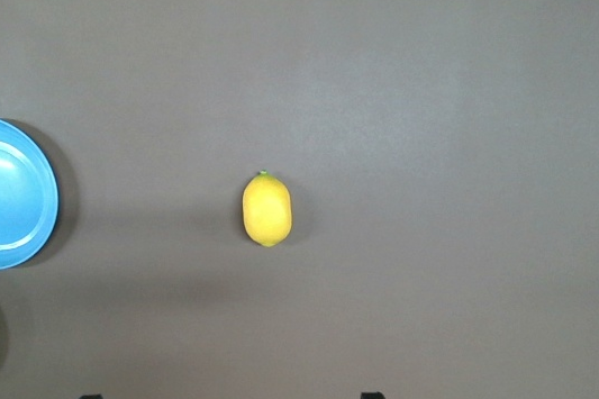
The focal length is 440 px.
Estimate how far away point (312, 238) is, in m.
0.579
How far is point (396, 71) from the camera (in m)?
0.539
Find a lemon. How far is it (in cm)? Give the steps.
Location: (265, 197)
Edge pixels: (267, 172), (267, 246)
Apparent size = 246 - 172 = 74 px
True size ≈ 9.1 cm
Distance = focal length · true size / apparent size = 440 · 9.1 / 74 = 54.1 cm
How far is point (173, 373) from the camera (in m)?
0.617
